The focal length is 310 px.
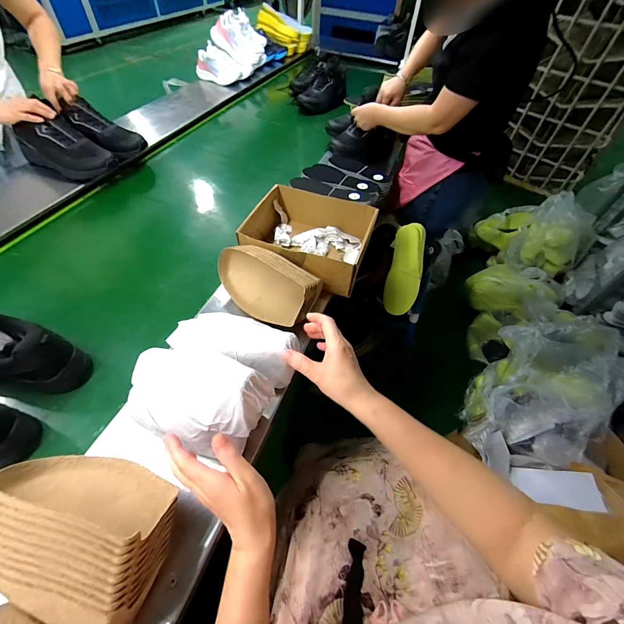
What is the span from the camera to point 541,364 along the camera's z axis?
3.319 feet

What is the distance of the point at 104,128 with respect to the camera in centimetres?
92.4

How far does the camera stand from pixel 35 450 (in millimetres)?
503

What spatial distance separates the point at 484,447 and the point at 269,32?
2.105m

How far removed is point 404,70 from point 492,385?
1.080m

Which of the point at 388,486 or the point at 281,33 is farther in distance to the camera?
the point at 281,33

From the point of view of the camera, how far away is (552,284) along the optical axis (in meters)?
1.368

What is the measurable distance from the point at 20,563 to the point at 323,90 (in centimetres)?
160.3

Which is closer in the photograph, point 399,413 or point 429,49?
point 399,413

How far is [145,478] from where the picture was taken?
408 millimetres

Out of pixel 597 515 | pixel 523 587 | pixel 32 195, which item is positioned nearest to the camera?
pixel 523 587

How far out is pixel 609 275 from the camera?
1.230 meters

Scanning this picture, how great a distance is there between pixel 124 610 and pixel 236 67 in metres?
1.781

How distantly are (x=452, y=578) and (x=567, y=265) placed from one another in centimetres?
141.1

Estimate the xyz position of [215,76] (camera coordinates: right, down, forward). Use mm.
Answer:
(-440, -1074, 1401)

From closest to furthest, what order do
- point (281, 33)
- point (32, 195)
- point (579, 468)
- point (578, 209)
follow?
point (579, 468) < point (32, 195) < point (578, 209) < point (281, 33)

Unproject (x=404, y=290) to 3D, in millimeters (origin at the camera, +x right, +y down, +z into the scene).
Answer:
(287, -68, 951)

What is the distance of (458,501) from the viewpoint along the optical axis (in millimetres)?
339

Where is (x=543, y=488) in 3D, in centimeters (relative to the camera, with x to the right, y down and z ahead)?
(60.3, 46.0, 80.1)

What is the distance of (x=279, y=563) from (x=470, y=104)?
3.536ft

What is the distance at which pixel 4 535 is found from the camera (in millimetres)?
314

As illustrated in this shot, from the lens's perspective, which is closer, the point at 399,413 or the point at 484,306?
the point at 399,413

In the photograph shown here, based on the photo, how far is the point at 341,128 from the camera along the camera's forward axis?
3.529 feet
